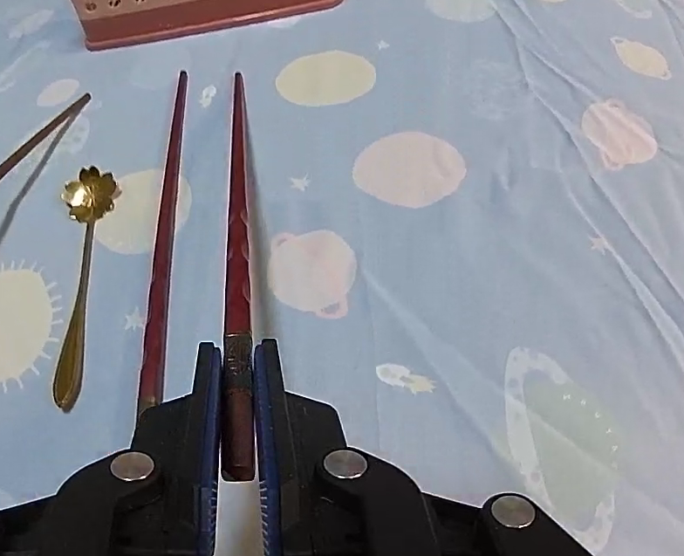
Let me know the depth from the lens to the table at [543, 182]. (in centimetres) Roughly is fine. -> About 22 centimetres.
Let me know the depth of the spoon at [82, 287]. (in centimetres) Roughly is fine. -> About 21 centimetres.
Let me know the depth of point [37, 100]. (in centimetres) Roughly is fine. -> About 30 centimetres.
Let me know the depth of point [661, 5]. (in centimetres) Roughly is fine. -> About 30 centimetres.
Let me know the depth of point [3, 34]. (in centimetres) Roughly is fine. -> About 37 centimetres.
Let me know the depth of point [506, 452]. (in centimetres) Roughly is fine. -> About 16 centimetres.
